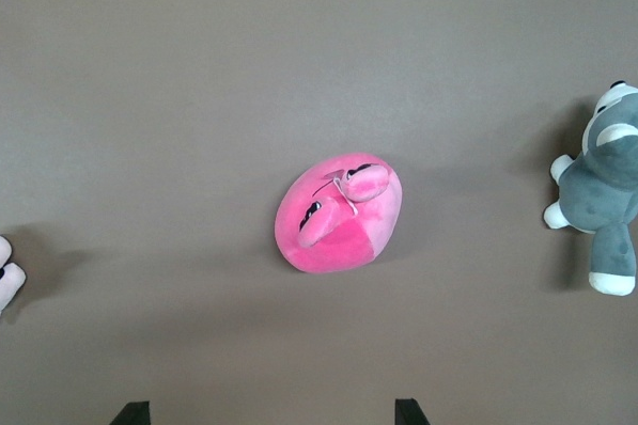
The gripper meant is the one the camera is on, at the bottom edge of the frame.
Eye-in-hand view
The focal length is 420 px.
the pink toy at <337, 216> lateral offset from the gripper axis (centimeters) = 6 to the right
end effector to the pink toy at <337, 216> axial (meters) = 0.33
